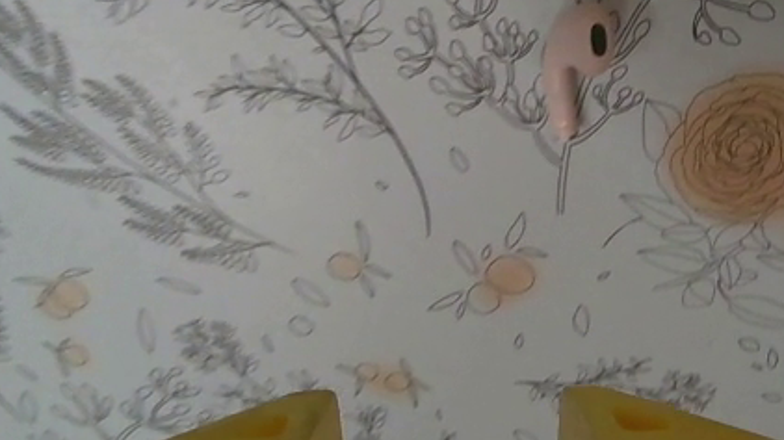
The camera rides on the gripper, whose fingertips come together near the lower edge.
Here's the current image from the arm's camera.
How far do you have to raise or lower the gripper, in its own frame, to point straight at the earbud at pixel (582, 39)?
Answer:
Up by 1.0 in
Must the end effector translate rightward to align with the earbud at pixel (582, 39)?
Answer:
Yes
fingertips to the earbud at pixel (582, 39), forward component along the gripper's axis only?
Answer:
3.2 in
